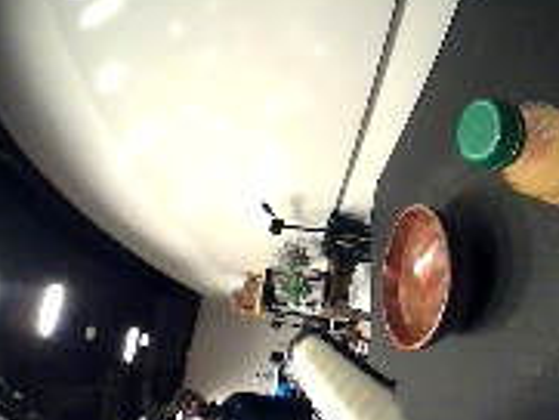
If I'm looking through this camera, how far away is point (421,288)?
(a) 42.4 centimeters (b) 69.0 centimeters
(a) 42.4 centimeters

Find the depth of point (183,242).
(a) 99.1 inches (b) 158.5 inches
(a) 99.1 inches

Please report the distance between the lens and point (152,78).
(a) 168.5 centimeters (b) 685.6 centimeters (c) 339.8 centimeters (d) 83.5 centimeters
(d) 83.5 centimeters

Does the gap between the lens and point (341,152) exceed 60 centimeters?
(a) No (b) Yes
(b) Yes

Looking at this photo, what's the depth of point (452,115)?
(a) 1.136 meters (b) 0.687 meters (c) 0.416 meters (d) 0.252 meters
(c) 0.416 meters

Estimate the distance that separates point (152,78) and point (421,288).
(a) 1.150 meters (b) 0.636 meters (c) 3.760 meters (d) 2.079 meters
(a) 1.150 meters

